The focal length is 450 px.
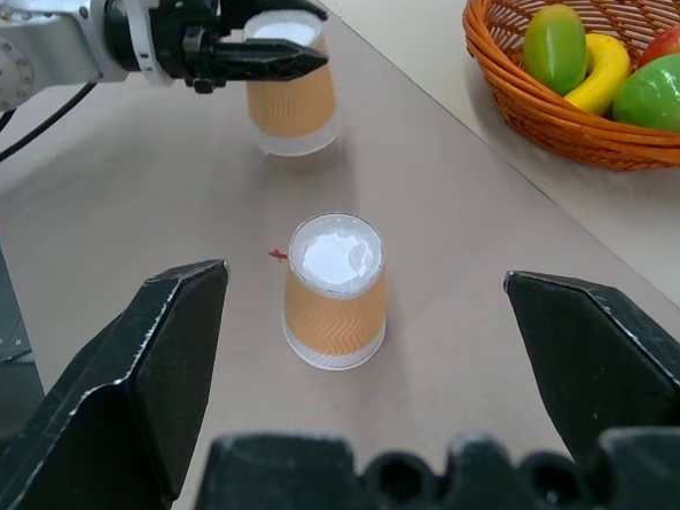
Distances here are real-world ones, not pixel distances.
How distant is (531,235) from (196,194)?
0.890 ft

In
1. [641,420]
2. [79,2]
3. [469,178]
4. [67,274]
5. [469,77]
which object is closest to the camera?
[641,420]

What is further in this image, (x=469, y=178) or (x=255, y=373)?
(x=469, y=178)

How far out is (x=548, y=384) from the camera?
0.086 m

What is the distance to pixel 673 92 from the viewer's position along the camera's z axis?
0.337 metres

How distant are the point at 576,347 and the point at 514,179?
34.1 cm

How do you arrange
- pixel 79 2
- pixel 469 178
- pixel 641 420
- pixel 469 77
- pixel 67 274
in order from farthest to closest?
pixel 469 77 → pixel 469 178 → pixel 67 274 → pixel 79 2 → pixel 641 420

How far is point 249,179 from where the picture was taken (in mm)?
384

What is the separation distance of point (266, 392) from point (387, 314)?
0.096 metres

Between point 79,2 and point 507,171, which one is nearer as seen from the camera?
point 79,2

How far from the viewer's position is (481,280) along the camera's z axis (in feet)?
1.095

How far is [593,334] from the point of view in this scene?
2.86 inches

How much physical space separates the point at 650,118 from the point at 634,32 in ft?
0.550

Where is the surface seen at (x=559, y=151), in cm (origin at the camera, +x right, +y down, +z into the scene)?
(19.3, -9.1, 40.0)

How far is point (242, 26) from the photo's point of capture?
1.087 feet

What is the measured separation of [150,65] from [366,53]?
278mm

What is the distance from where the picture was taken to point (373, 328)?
26.6cm

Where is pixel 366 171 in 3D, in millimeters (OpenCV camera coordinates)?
(23, -72, 392)

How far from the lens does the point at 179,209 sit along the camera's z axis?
36.5 cm

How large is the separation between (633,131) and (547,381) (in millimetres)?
305

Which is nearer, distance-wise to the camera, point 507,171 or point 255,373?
point 255,373

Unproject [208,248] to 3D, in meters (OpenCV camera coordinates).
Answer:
(-0.100, -0.005, 0.345)

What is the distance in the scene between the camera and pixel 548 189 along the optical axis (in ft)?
1.260
